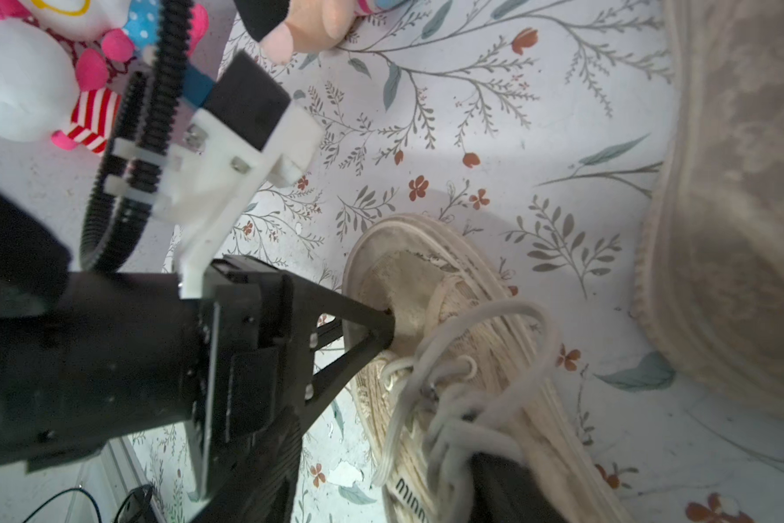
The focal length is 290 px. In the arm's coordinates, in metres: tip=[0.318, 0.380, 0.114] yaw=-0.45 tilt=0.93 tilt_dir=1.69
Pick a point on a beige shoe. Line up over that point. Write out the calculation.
Beige shoe: pixel (414, 271)
Where the gripper would land: (474, 393)
Gap right in the picture ≈ -0.013 m
Gap up in the picture ≈ 0.059 m
Picture right, in the arm's axes = (cos(yaw), sin(yaw)) = (cos(-0.45), sin(-0.45)) = (0.900, -0.435)
Picture up, in the arm's axes = (-sin(yaw), cos(yaw)) = (0.435, 0.900)
Move = gap right * picture right + gap up * picture up = -0.013 * (0.900, -0.435) + 0.059 * (0.435, 0.900) = (0.014, 0.059) m
Target = tip + move = (0.318, 0.380) + (0.014, 0.059) = (0.332, 0.439) m
Length of the move = sqrt(0.014^2 + 0.059^2) = 0.061 m
Already lined up (within 0.02 m)? 0.061 >= 0.02, so no
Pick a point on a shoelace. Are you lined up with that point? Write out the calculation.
Shoelace: pixel (458, 436)
Where the gripper would land: (474, 393)
Gap right in the picture ≈ 0.026 m (as if seen from straight overhead; perspective puts the point's pixel left of the landing spot)
Gap up in the picture ≈ 0.001 m
Picture right, in the arm's axes = (cos(yaw), sin(yaw)) = (cos(-0.45), sin(-0.45)) = (0.900, -0.435)
Picture up, in the arm's axes = (-sin(yaw), cos(yaw)) = (0.435, 0.900)
Move = gap right * picture right + gap up * picture up = 0.026 * (0.900, -0.435) + 0.001 * (0.435, 0.900) = (0.024, -0.010) m
Target = tip + move = (0.318, 0.380) + (0.024, -0.010) = (0.342, 0.370) m
Length of the move = sqrt(0.024^2 + (-0.010)^2) = 0.026 m
Lined up (within 0.02 m)? 0.026 >= 0.02, so no
